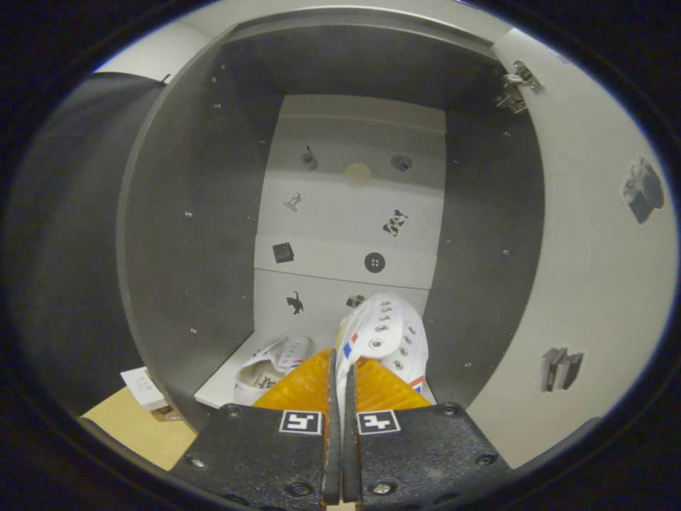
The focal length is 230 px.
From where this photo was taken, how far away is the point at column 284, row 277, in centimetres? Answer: 43.6
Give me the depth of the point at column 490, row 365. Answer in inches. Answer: 7.1
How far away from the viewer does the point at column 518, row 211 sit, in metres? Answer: 0.184
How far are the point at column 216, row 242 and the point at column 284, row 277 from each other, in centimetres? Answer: 17.3
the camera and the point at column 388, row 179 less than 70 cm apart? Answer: Yes.
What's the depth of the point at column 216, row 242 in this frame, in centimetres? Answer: 29.3
